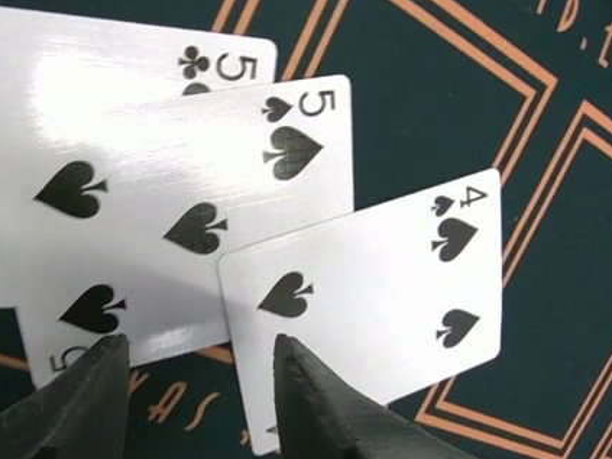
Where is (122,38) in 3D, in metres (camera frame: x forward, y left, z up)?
(0.132, 0.039, 0.041)

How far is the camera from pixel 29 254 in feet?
0.434

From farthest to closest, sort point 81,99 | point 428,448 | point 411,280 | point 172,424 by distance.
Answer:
1. point 411,280
2. point 172,424
3. point 81,99
4. point 428,448

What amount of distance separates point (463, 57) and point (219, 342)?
0.098 meters

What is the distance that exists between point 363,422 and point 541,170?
130mm

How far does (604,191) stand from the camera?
21.4 cm

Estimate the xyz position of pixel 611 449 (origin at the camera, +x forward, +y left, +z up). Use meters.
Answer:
(0.255, -0.115, -0.085)

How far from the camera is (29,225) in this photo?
131 mm

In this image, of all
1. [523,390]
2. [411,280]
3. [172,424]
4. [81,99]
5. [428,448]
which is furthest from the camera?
[523,390]

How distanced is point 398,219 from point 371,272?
0.016 metres

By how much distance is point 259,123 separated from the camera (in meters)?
0.151

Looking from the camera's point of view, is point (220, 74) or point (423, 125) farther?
point (423, 125)

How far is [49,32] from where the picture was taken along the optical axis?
12.4 cm

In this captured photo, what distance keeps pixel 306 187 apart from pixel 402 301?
1.92 inches

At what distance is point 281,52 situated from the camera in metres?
0.150

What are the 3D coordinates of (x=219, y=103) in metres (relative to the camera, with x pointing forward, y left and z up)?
(0.145, 0.020, 0.029)

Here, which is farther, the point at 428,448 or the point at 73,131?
the point at 73,131

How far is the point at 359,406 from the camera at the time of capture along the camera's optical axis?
10.1 cm

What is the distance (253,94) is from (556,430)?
169 millimetres

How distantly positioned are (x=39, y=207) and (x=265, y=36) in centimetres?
6.4

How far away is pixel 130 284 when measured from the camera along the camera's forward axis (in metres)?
0.146

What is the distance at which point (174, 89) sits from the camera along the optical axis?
14.0 centimetres

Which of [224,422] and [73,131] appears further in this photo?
[224,422]
